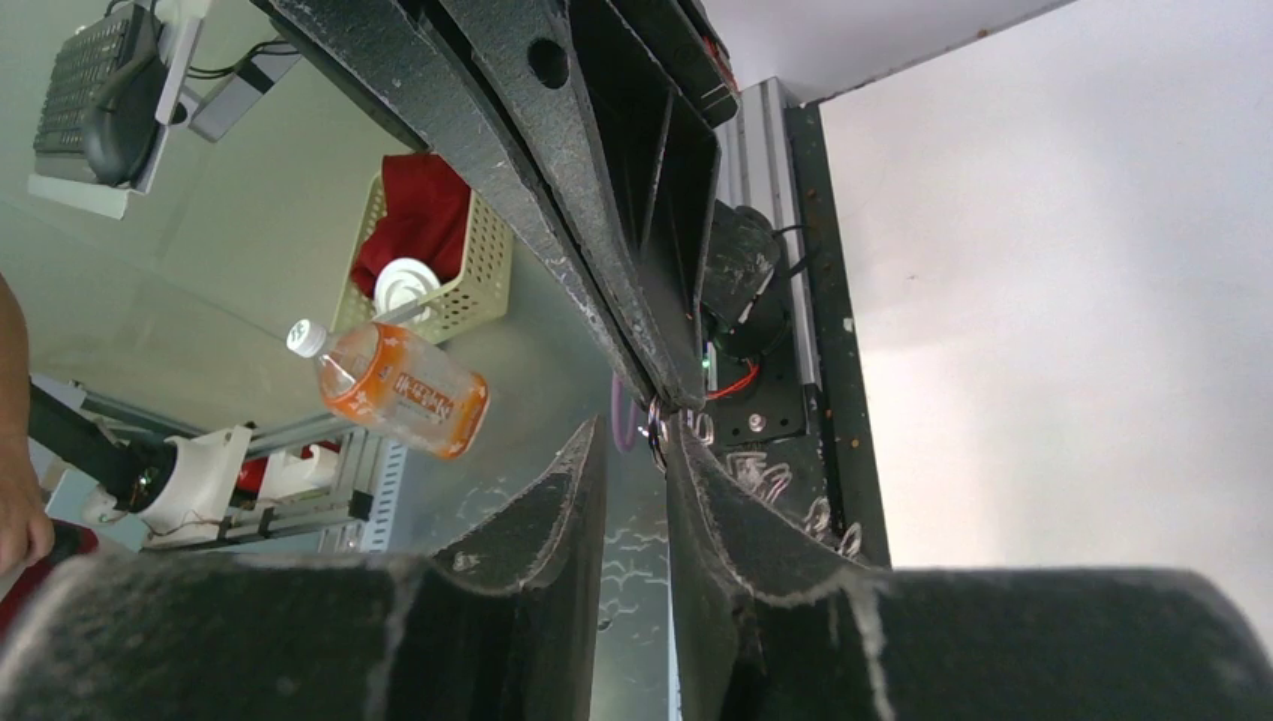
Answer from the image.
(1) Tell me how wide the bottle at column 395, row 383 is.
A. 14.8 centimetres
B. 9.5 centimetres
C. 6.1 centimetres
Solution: B
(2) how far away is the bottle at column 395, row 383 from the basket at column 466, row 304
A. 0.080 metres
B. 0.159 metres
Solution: B
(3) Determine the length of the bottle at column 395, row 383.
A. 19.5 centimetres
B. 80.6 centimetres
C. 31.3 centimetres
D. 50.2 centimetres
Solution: A
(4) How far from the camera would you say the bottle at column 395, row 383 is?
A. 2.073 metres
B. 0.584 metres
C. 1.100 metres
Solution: B
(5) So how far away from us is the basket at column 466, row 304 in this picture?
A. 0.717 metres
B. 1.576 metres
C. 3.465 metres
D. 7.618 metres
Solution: A
